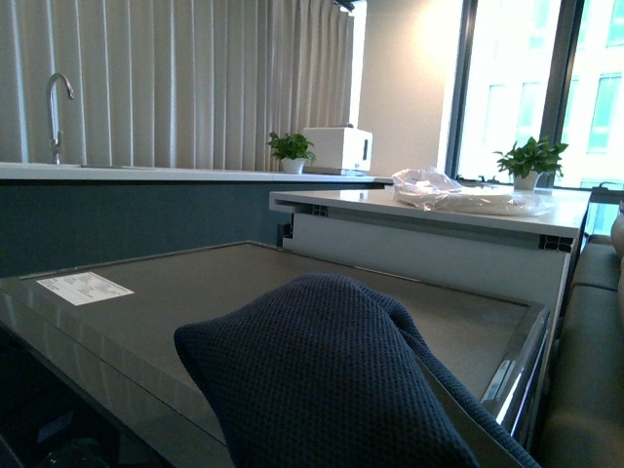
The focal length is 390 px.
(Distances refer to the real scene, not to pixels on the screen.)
- Give me the direct distance from the spot at pixel column 323, row 349 to the spot at pixel column 247, row 312.
- Best guess: 0.021 metres.
- Could you check which is nearer to the camera, the spot at pixel column 498, row 328 or the faucet?
- The spot at pixel column 498, row 328 is the nearer one.
- How far off is the white label at column 83, row 287 from the spot at pixel column 195, row 307?
- Somewhere around 0.152 metres.
